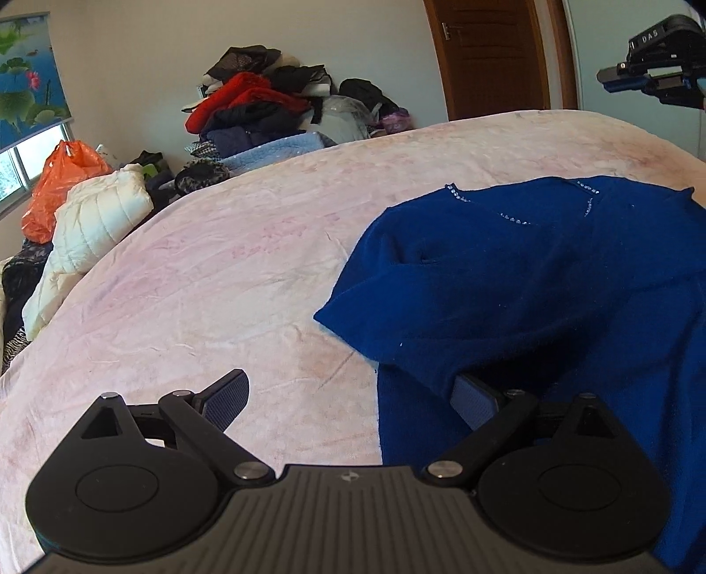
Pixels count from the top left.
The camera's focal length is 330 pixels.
Question: What's the camera's distance to the spot at pixel 188,194? Report lengths in centimetres.
Answer: 73.2 centimetres

Question: Of the spot at pixel 114,275 and the spot at pixel 393,388, which lies nearer to the camera?
Answer: the spot at pixel 393,388

Question: How far away does the spot at pixel 267,81 sit from the point where this was shot? Report lengths in centimetres.
Answer: 155.1 centimetres

Question: Depth order question: does the spot at pixel 341,313 come after the spot at pixel 402,47 going away from the camera? Answer yes or no.
Answer: no

Question: I'd like the distance from the camera to the spot at pixel 501,284. Report lengths in centimetres.
Answer: 22.0 centimetres

